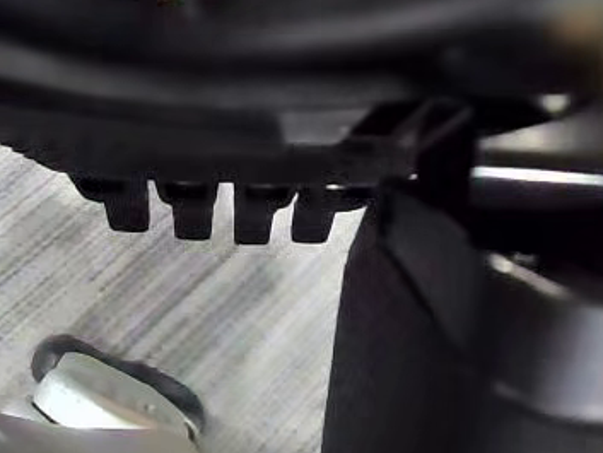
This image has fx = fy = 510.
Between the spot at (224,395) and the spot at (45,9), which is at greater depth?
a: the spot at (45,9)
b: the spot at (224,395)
b
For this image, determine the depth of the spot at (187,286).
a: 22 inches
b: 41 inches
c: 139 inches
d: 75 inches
a
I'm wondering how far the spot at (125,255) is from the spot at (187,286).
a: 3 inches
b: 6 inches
a
